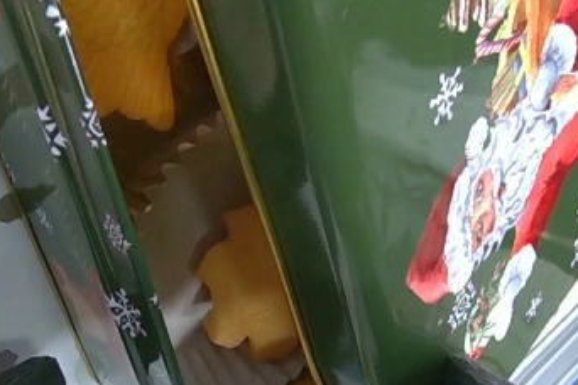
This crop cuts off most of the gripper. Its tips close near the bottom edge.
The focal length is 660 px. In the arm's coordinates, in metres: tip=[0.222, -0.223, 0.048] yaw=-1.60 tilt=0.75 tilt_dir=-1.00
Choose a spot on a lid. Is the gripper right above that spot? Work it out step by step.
Lid: at (450, 36)
Spot straight below the gripper: (250, 369)
Gap right in the image ≈ 0.014 m
Gap up in the image ≈ 0.074 m
Image right, in the arm's axes = (cos(yaw), sin(yaw)) = (cos(-1.60), sin(-1.60)) = (-0.029, -1.000)
Image up, in the arm's axes = (-sin(yaw), cos(yaw)) = (1.000, -0.029)
Move = gap right × image right + gap up × image up = 0.014 × (-0.029, -1.000) + 0.074 × (1.000, -0.029) = (0.074, -0.016) m
Target = tip + move = (0.222, -0.223) + (0.074, -0.016) = (0.296, -0.239) m
Distance to move = √(0.074² + (-0.016)²) = 0.076 m
Lined up (within 0.02 m)? 0.076 ≥ 0.02, so no
